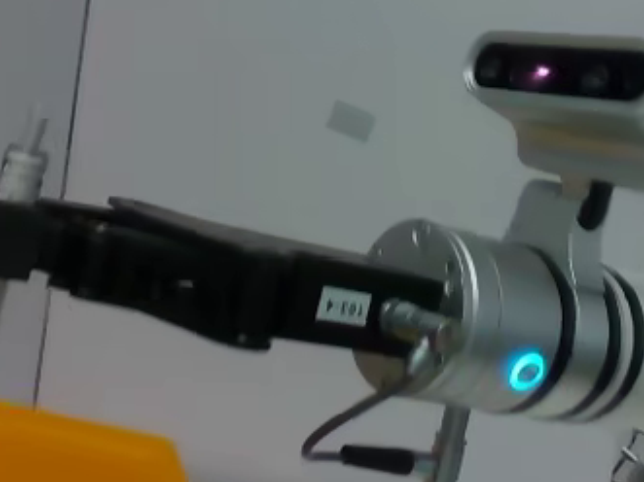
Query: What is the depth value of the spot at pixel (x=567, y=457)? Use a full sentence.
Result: Looking through the camera, the spot at pixel (x=567, y=457) is about 78.8 centimeters away.
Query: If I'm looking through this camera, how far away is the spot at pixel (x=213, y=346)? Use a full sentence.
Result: Seen from the camera, the spot at pixel (x=213, y=346) lies at a depth of 82.9 centimeters.
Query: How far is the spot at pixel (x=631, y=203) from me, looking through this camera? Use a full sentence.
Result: The camera sees the spot at pixel (x=631, y=203) at a depth of 76.0 centimeters.
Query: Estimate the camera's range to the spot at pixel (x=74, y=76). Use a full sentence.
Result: Looking through the camera, the spot at pixel (x=74, y=76) is about 82.1 centimeters away.
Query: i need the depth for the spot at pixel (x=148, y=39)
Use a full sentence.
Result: In camera coordinates, the spot at pixel (x=148, y=39) has a depth of 81.1 centimeters.
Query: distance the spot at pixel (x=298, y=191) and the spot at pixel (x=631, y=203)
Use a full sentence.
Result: The Euclidean distance from the spot at pixel (x=298, y=191) to the spot at pixel (x=631, y=203) measures 21.8 centimeters.
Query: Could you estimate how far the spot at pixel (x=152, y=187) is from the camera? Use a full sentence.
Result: From the lens, the spot at pixel (x=152, y=187) is about 82.4 centimeters away.
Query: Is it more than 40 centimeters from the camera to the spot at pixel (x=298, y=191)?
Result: yes
